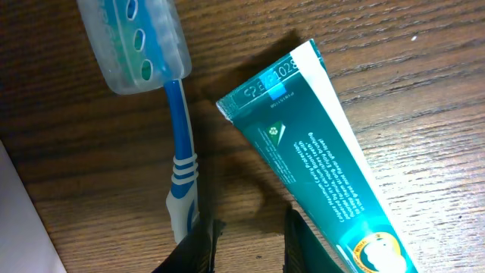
From the wrist camera view, is the teal toothpaste tube at (283, 108) on the gripper's left side? Yes or no? Answer: No.
How far is the teal toothpaste tube at (283, 108) from the tool's pointing line, up or down, in the wrist camera image? Answer: Up 4.8 cm.
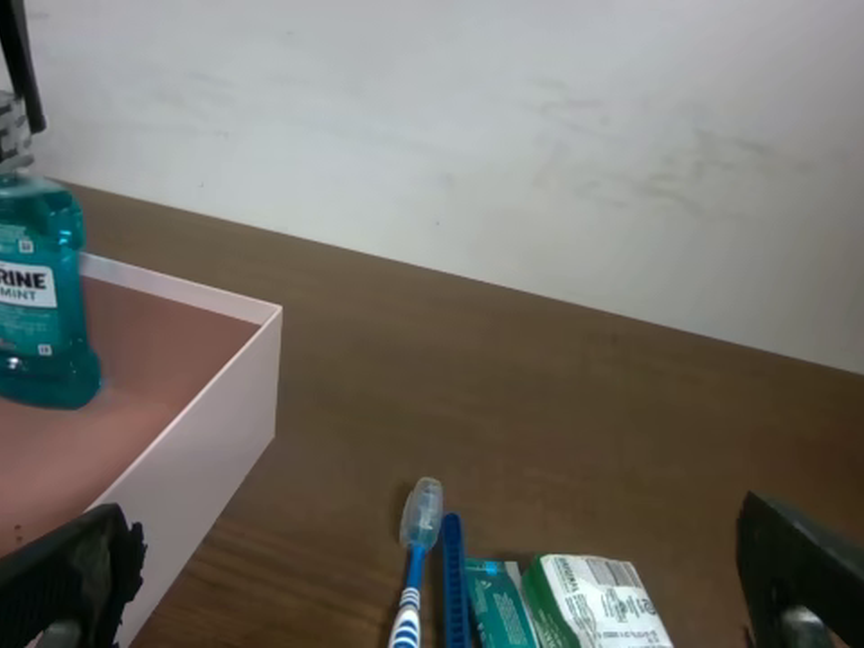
From the wrist camera view, is the green packet at (492, 576) on the gripper's left side? Yes or no? Answer: No.
How far is the green packet at (492, 576) from the tool's pointing line, up or down, in the wrist camera image? Answer: Down 16.6 cm.
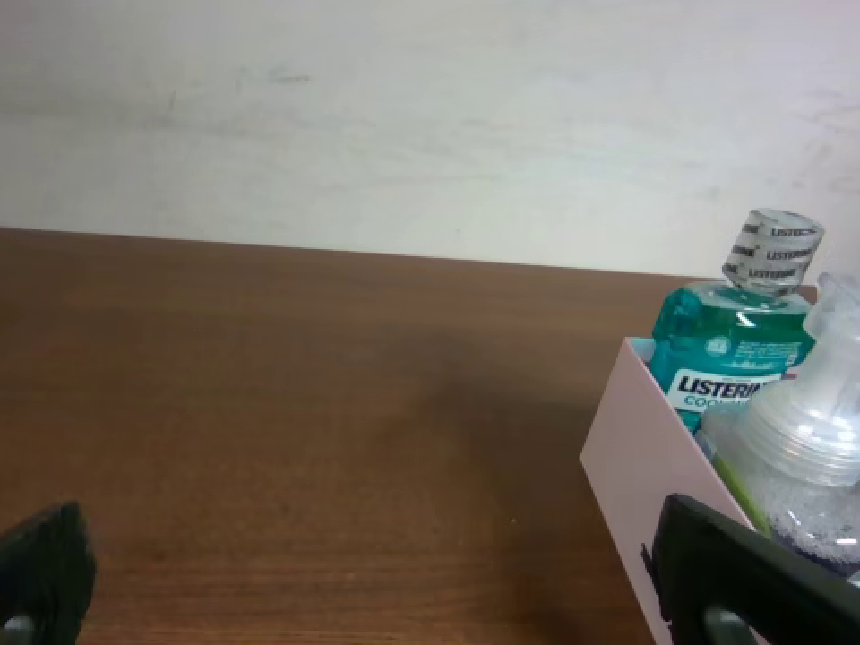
From the wrist camera view, is the smaller bottle at (792, 447) on the gripper's left side? Yes or no? Answer: No.
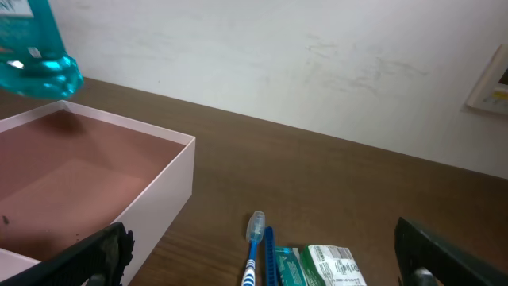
From the wrist camera view, is the green packet at (286, 254) on the gripper's left side? Yes or no? Answer: No.
